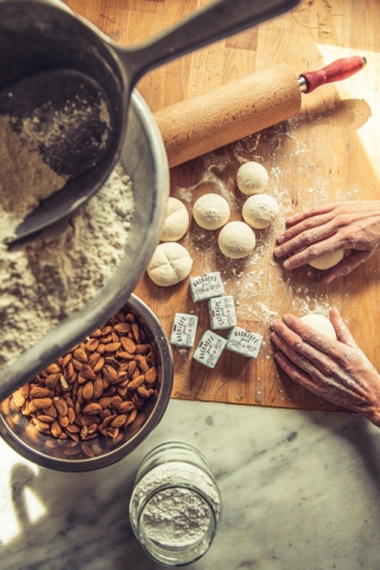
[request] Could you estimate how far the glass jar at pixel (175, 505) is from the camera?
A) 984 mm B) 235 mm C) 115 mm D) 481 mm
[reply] A)
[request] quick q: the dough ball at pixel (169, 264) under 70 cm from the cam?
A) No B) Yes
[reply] A)
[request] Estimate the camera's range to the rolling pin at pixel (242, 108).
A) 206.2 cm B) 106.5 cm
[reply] B)
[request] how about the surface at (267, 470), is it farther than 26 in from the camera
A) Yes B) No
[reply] A)
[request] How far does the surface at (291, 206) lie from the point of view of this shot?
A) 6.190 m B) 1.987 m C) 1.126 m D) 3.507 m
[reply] C)
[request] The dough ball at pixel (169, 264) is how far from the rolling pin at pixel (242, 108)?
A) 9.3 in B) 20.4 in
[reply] A)
